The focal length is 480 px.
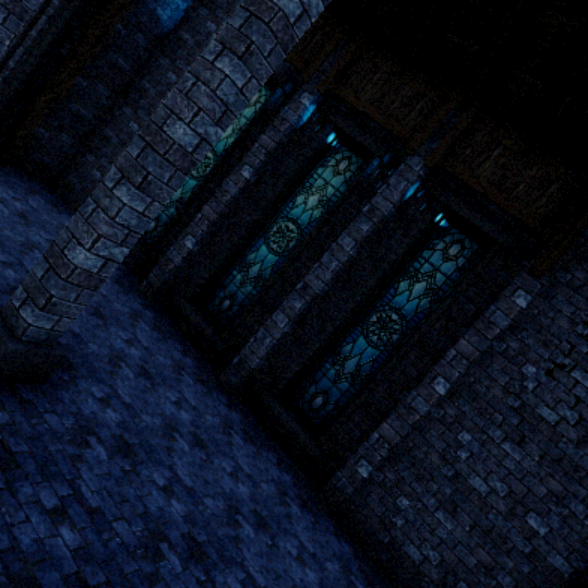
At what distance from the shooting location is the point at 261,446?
8500 mm

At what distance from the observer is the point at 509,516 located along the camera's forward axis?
6.97 m

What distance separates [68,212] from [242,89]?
28.4 feet

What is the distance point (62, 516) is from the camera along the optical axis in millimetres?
4348

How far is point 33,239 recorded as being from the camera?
9332 millimetres

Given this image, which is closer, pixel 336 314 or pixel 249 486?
pixel 249 486

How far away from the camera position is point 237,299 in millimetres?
10486

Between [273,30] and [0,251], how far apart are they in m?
5.69

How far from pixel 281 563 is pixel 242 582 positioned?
915 mm

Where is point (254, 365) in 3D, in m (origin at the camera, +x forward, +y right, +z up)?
(9.39, -0.74, -1.42)

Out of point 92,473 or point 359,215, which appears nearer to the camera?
point 92,473

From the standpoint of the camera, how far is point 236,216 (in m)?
10.7

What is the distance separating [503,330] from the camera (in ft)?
25.1

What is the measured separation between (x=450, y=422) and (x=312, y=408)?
270 cm

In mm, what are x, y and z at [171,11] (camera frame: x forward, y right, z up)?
(12314, -2863, 6738)

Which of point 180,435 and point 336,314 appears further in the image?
point 336,314

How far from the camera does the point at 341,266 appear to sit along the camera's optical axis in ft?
30.0

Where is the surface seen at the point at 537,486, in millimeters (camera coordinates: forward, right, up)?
(6911, 3757, -2966)

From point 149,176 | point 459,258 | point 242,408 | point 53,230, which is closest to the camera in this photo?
point 149,176

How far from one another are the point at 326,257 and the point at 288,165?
8.00ft

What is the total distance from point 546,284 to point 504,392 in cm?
188

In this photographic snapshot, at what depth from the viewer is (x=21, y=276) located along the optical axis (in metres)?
7.75

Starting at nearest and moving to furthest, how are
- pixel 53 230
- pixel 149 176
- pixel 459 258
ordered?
pixel 149 176
pixel 459 258
pixel 53 230
